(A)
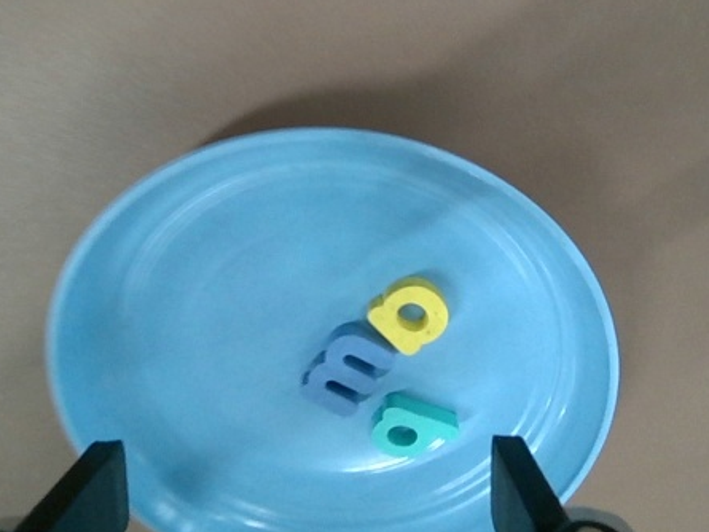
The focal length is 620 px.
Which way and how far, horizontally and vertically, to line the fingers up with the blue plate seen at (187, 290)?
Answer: 4.9 centimeters to the left; 3.0 centimeters up
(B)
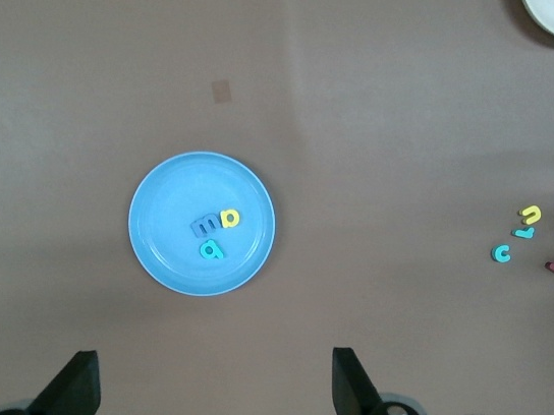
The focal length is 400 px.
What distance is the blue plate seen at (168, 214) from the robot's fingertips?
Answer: 40.2 centimeters
